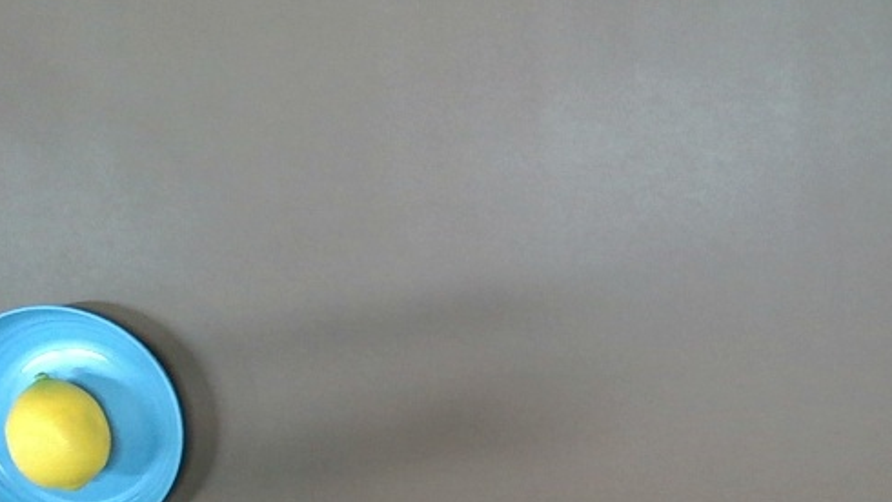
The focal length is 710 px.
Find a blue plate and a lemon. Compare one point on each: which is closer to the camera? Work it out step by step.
Blue plate: at (139, 482), depth ≈ 57.4 cm
Lemon: at (57, 433), depth ≈ 51.9 cm
Depths: 51.9 < 57.4
Closer: lemon
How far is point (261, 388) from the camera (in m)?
0.578
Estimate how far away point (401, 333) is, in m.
0.571
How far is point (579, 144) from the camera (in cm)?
54.8
